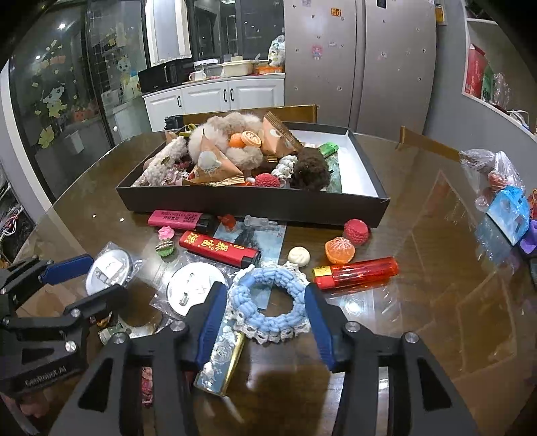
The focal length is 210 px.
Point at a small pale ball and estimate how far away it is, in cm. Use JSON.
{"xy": [299, 256], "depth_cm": 17.5}
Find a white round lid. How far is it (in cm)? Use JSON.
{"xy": [189, 286], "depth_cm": 15.9}
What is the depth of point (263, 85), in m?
1.291
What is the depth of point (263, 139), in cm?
21.0
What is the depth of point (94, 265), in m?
0.143
